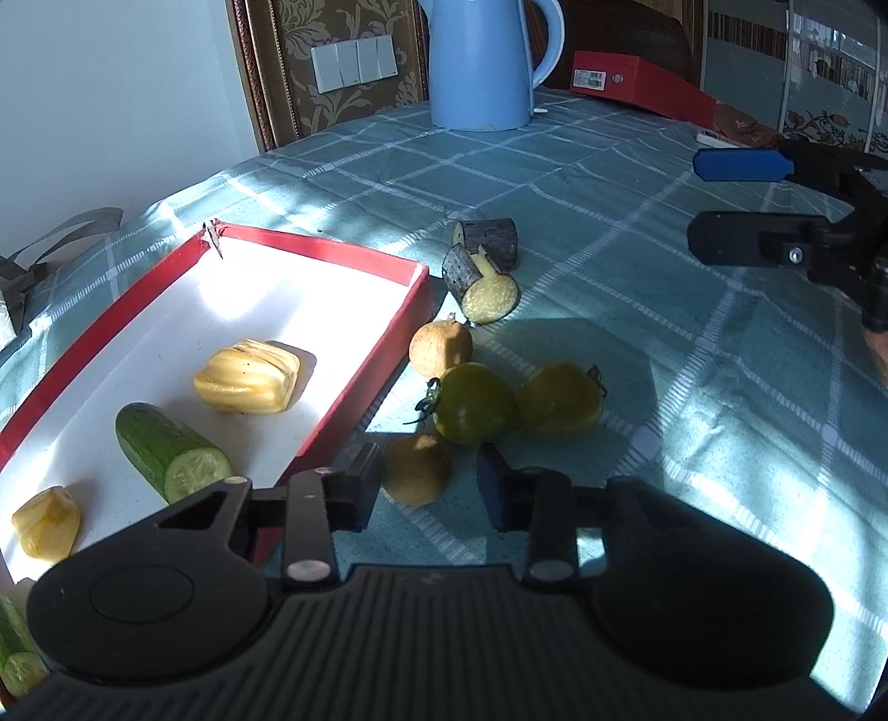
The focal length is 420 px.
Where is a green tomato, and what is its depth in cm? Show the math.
Position in the image: (559, 401)
Endpoints: (561, 362), (561, 437)
Span in the image = 437 - 362 = 75 px
True span ≈ 3.1 cm
Distance = focal length * true span / span in the image = 420 * 3.1 / 75 = 17.4 cm
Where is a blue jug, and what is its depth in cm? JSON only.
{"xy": [482, 79], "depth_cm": 46.5}
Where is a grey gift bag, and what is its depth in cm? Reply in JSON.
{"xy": [100, 221], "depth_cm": 38.6}
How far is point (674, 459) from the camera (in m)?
0.16
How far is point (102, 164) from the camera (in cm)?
45.5
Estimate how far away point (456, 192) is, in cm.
35.7
